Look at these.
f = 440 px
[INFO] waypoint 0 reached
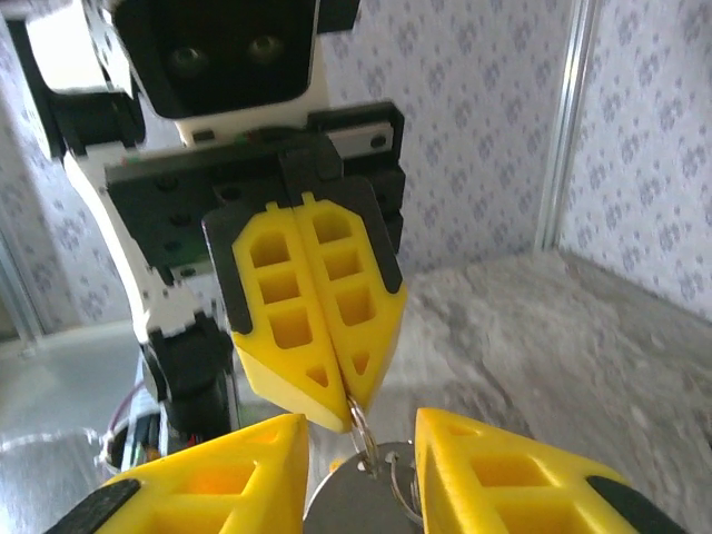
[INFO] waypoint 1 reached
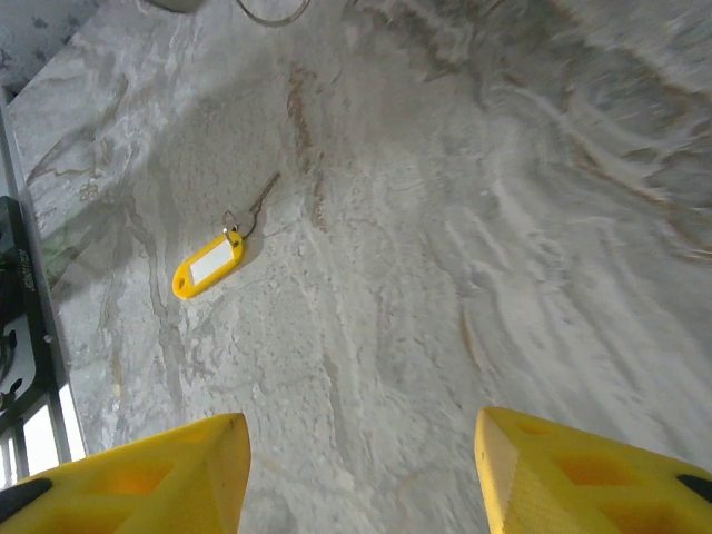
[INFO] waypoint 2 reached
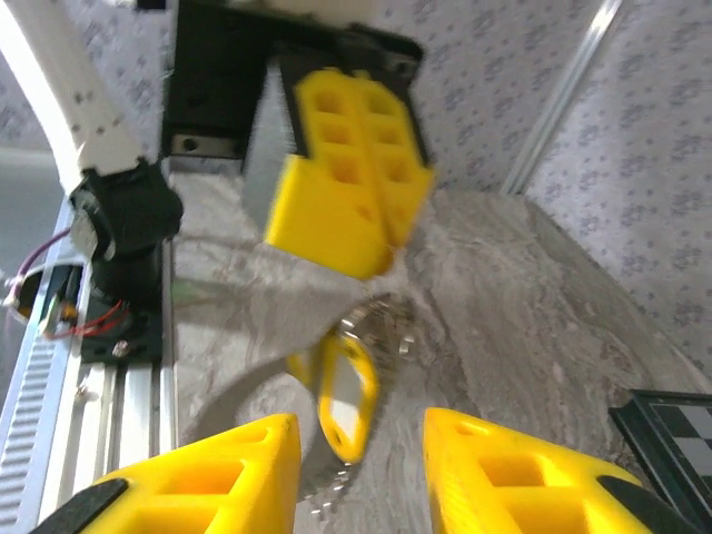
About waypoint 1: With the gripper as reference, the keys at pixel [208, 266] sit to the left.
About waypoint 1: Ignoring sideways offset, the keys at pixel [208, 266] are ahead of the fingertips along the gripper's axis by 13.6 cm.
